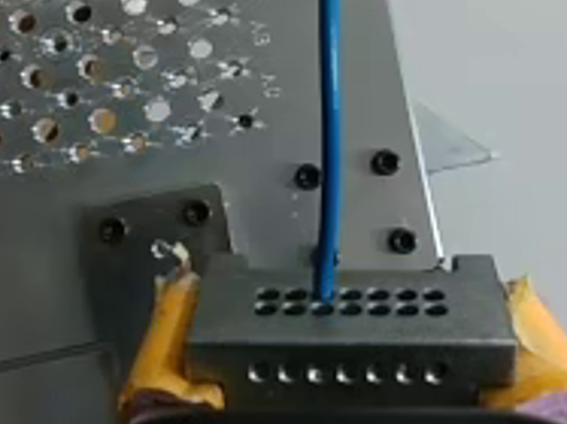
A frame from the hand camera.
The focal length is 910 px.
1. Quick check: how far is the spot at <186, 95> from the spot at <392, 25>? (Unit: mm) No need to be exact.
Just about 82 millimeters.
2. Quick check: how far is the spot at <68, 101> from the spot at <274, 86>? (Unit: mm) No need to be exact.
Just about 75 millimeters.
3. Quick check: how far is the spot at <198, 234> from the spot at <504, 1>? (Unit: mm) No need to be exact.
Just about 150 millimeters.
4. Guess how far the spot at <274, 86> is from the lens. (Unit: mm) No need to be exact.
About 338 millimeters from the camera.
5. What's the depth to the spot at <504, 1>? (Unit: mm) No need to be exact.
Estimated at 353 millimeters.
